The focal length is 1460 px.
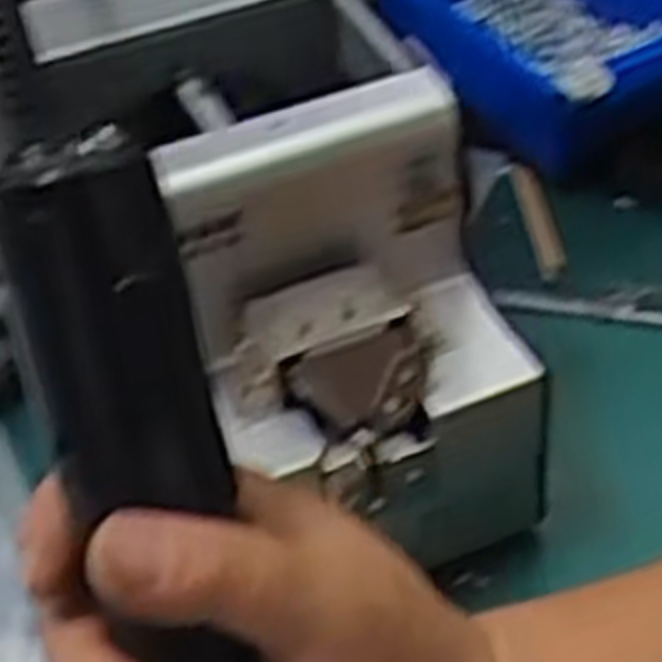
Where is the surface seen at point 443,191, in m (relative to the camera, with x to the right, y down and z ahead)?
(0.036, -0.044, 0.469)

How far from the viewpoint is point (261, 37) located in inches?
20.54

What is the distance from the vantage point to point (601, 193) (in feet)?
2.111

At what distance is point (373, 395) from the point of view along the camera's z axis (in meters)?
0.450

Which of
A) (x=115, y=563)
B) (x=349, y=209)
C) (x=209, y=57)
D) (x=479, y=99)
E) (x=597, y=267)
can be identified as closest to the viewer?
(x=115, y=563)

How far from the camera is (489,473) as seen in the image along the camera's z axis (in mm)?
472

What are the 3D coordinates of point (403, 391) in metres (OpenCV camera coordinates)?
(0.022, 0.019, 0.452)

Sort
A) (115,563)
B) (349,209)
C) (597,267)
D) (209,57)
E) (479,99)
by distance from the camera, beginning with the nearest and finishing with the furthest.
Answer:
1. (115,563)
2. (349,209)
3. (209,57)
4. (597,267)
5. (479,99)

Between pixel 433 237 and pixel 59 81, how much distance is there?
15.2 centimetres

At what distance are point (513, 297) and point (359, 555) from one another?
0.270m

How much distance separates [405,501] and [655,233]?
222 millimetres

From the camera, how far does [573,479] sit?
548 mm

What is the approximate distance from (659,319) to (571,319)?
36mm

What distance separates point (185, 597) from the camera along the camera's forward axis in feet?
1.026

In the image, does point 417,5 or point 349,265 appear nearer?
point 349,265

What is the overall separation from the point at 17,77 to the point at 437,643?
0.291 m

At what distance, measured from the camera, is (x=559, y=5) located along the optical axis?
2.437 feet

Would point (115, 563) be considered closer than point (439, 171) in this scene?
Yes

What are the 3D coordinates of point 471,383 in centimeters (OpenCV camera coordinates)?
(4.4, 1.6, 45.6)

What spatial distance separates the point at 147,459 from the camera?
32.3cm

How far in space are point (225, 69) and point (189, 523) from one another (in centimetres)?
25.3

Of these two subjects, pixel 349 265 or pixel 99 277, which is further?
pixel 349 265

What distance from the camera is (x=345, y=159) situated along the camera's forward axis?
0.448 meters
